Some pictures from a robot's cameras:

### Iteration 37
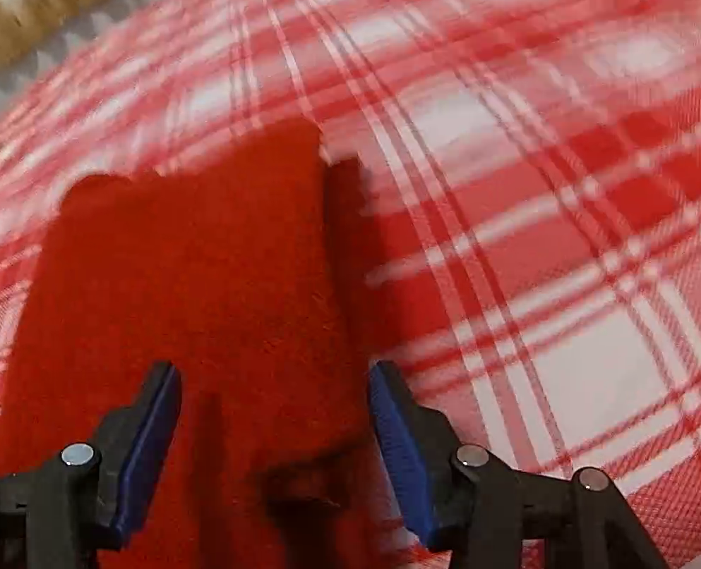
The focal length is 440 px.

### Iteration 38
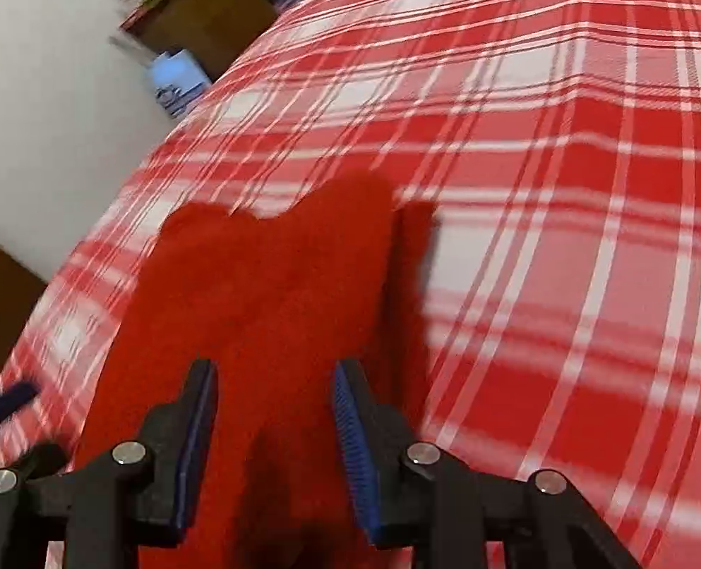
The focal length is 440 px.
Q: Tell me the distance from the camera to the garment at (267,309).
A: About 18.8 cm.
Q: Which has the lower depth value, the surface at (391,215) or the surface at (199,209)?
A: The surface at (391,215) is closer.
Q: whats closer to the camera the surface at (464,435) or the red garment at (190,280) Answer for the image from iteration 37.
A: The surface at (464,435), I think.
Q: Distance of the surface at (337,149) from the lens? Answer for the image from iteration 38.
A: 32.7 cm from the camera.
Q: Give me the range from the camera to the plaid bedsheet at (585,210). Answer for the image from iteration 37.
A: I'd say 18.0 cm.
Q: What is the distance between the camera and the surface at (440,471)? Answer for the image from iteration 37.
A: Looks like 8.0 cm.
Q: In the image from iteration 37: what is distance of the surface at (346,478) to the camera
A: The surface at (346,478) sits about 14.6 cm away.
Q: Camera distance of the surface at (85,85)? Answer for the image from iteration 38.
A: Maybe 155.4 cm.
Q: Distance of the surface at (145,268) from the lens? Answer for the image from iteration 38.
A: I'd estimate 27.0 cm.
